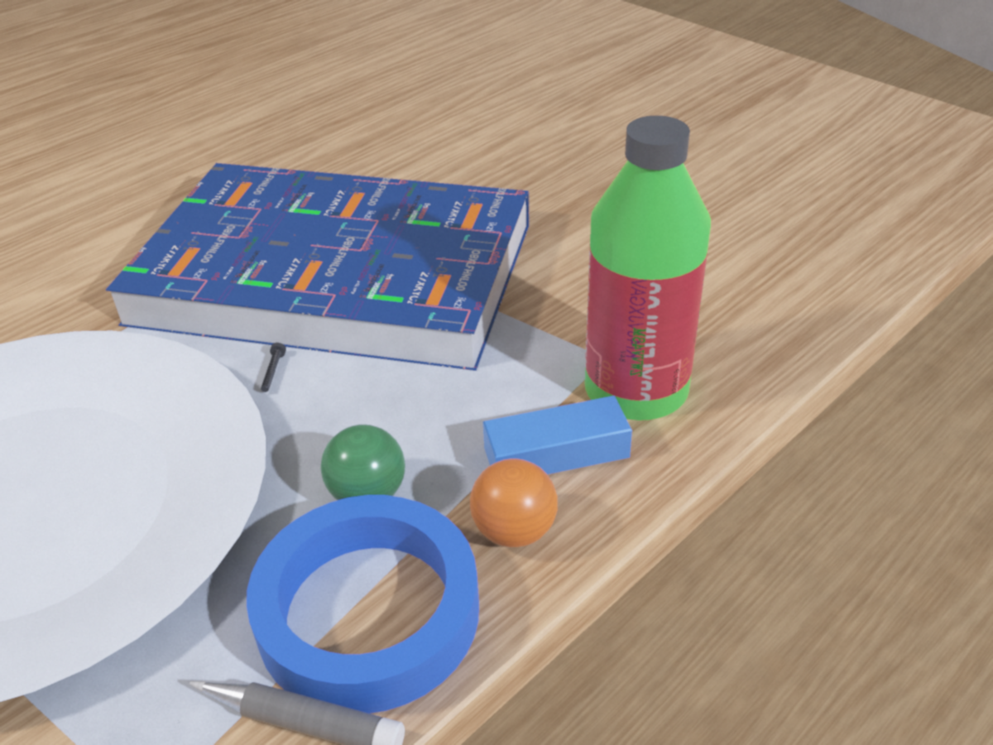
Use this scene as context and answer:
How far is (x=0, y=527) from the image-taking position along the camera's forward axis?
1.644 feet

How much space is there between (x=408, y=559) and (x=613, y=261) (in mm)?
179

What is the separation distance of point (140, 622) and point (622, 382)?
0.269 metres

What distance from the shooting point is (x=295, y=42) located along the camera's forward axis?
0.967 meters

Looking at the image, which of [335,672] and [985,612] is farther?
[985,612]

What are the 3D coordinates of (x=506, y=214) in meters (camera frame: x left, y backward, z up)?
(-0.007, -0.663, 0.106)

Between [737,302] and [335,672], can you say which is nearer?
[335,672]

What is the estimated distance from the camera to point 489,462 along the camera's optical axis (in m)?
0.528

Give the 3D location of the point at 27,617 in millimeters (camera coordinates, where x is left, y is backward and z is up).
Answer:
(218, -458, -114)

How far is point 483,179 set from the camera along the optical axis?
0.757m

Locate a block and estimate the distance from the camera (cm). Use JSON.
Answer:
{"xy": [561, 435], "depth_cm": 51.3}

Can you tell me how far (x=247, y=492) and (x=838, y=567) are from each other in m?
1.322

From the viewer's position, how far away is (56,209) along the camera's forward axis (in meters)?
0.743

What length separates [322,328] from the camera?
1.951 ft

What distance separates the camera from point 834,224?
694 millimetres

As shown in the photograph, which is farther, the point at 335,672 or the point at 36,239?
the point at 36,239

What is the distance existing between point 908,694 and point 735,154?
1000 millimetres

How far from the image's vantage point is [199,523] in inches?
19.22

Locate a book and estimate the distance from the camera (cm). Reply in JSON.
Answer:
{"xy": [330, 264], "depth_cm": 62.5}
